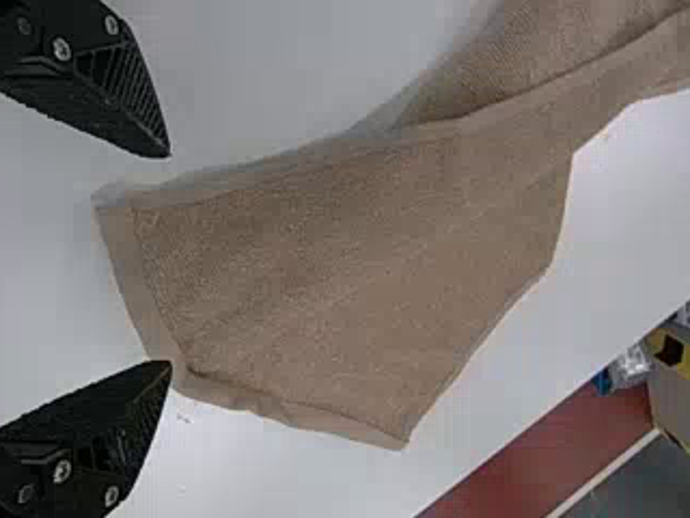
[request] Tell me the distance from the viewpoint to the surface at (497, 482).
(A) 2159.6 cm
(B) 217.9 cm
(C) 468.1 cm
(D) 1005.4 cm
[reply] (B)
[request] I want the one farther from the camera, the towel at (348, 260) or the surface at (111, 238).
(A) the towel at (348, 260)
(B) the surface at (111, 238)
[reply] (A)
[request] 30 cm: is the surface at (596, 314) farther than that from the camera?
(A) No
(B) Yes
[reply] (B)
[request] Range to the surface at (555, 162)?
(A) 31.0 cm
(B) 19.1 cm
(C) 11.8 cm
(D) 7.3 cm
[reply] (A)
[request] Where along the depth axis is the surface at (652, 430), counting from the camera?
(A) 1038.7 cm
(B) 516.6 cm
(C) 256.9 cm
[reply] (C)
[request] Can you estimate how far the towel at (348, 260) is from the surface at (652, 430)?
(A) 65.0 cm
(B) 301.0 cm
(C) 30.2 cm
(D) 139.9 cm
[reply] (B)
